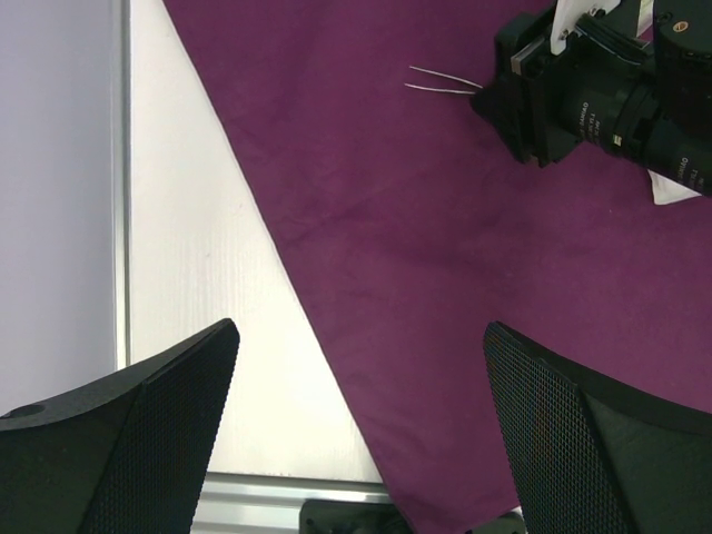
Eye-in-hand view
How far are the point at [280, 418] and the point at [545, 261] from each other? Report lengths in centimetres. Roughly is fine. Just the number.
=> 27
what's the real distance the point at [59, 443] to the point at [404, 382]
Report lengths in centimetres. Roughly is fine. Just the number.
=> 33
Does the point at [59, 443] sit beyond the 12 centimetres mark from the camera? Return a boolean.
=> false
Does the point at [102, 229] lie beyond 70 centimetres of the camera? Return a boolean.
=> false
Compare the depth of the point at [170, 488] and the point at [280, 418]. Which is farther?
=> point at [280, 418]
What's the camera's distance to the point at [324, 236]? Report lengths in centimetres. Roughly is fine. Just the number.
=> 37
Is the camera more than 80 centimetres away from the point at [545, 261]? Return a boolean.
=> false
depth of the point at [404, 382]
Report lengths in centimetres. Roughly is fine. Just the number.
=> 37
